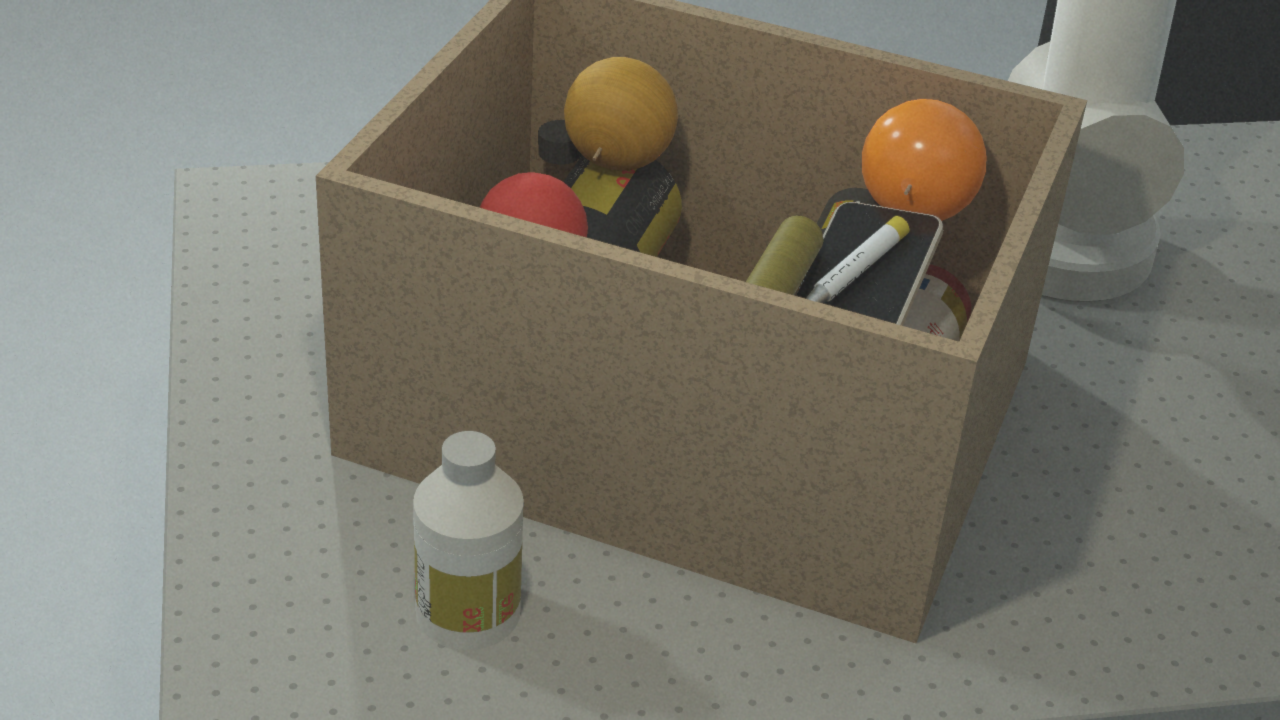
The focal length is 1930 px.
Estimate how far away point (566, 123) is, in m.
1.294
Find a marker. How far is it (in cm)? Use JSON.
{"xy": [859, 260], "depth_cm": 120.2}
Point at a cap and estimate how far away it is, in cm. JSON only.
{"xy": [556, 143], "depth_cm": 134.4}
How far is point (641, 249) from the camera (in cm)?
129.9
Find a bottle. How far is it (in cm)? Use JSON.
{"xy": [468, 547], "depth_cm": 109.4}
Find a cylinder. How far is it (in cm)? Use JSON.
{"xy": [788, 255], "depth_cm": 119.0}
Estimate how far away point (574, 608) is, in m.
1.179
